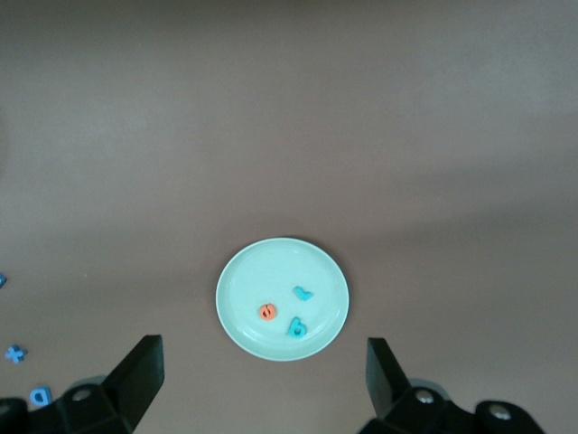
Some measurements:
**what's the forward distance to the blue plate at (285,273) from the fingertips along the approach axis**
Close to 14.3 in.

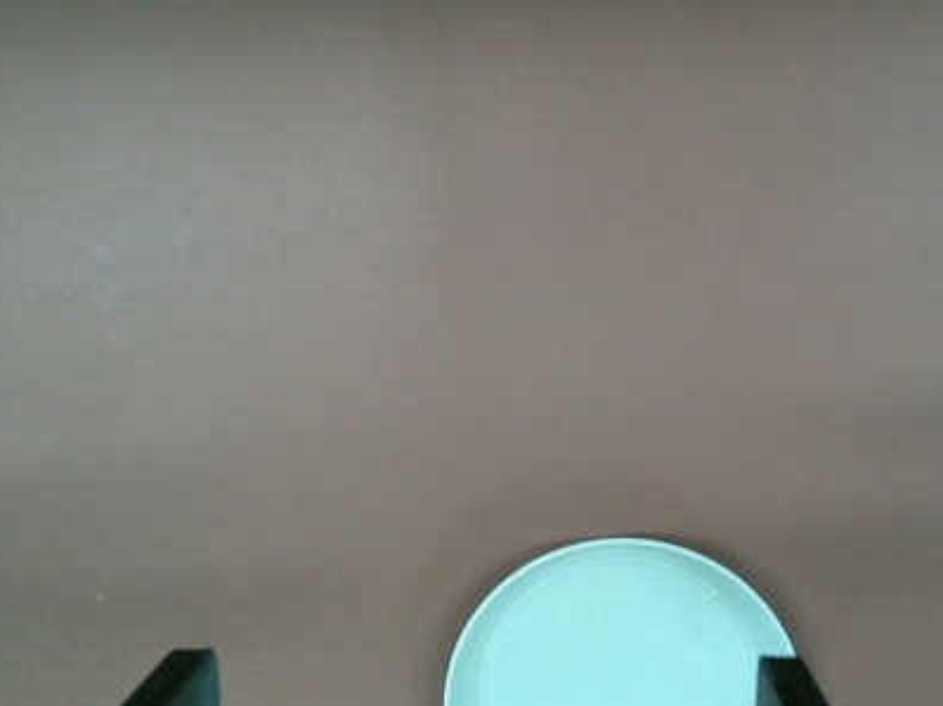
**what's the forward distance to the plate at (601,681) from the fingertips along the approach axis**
Close to 13.3 in.

